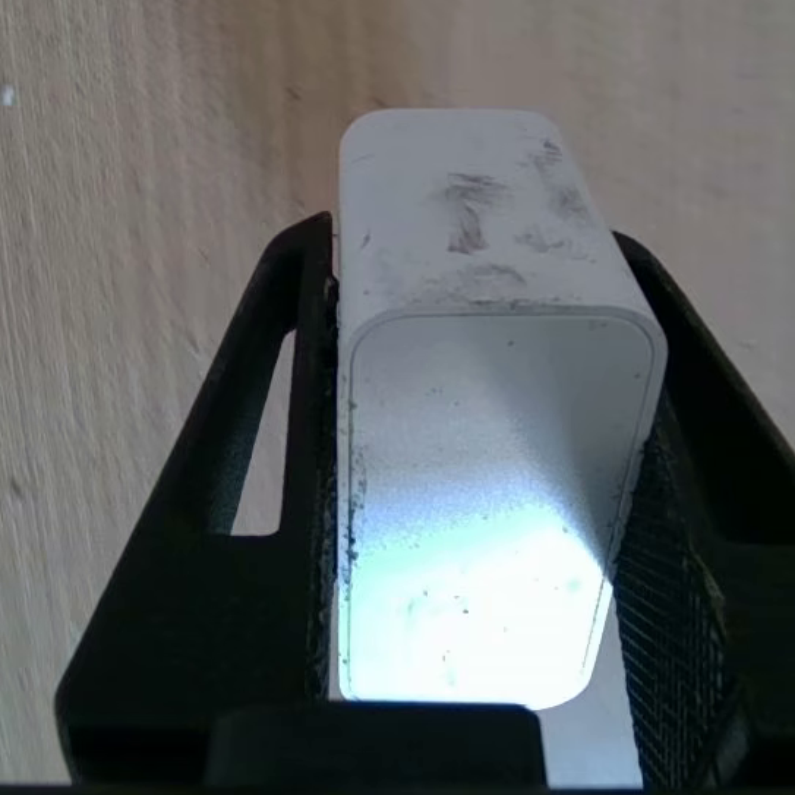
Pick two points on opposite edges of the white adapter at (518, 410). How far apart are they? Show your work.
True size: about 3.1 cm
Edge pixels: (338, 409), (656, 411)
Size in pixels = sqrt((656 - 338)^2 + (411 - 409)^2) = 318 px
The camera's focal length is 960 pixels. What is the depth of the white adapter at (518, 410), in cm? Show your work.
Distance = focal length * true size / size in pixels = 960 * 3.1 / 318 = 9.4 cm
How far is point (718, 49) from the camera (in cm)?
16.8
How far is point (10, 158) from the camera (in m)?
0.163
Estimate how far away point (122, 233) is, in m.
0.168
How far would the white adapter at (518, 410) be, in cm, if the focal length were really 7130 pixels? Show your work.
Distance = focal length * true size / size in pixels = 7130 * 3.1 / 318 = 69.5 cm
